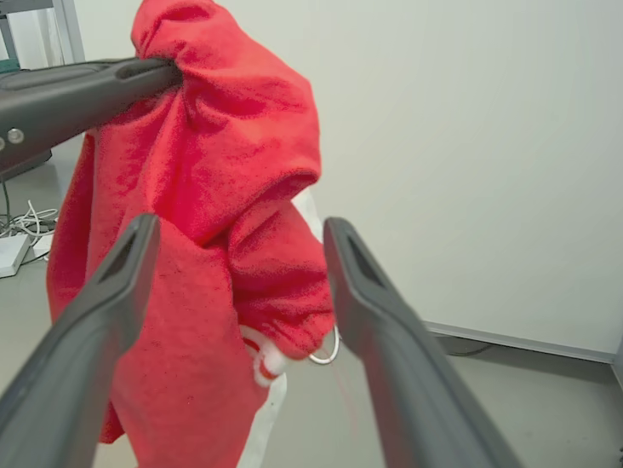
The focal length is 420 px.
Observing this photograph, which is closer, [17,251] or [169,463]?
[169,463]

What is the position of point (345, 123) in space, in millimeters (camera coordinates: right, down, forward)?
(53, -176, 668)

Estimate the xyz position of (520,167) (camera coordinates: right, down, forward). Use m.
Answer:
(0.295, -0.096, 0.637)

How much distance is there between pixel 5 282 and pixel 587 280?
4.235 feet

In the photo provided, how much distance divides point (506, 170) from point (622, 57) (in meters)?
0.187

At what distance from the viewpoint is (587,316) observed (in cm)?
71.6

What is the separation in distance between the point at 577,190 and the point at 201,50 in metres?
0.641

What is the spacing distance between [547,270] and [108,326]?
2.429 feet

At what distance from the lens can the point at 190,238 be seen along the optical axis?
0.125 m

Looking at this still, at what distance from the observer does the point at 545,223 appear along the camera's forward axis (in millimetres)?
665

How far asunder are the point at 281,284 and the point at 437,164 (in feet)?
1.908

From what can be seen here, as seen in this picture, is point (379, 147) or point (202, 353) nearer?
point (202, 353)

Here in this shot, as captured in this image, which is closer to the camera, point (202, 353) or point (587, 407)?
point (202, 353)

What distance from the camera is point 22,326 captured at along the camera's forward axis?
2.872 ft

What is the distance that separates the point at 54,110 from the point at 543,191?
666mm

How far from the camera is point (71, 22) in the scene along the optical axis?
698 mm

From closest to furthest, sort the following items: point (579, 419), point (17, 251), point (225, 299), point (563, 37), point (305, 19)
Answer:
point (225, 299), point (563, 37), point (305, 19), point (579, 419), point (17, 251)

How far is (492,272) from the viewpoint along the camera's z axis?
0.721 m

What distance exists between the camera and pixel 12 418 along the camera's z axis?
54 mm

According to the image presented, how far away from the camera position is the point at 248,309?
13.2cm

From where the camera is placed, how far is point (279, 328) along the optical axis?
5.12 inches

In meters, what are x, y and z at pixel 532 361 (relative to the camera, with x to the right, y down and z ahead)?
(0.397, 0.230, 0.833)

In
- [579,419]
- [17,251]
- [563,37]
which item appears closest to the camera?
[563,37]
